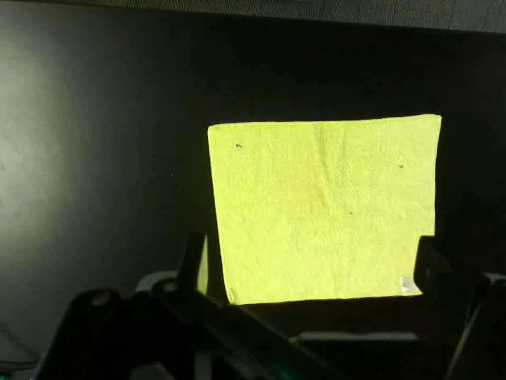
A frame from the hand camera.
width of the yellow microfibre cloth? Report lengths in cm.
36.1 centimetres.

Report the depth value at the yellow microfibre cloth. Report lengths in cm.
63.6 centimetres.

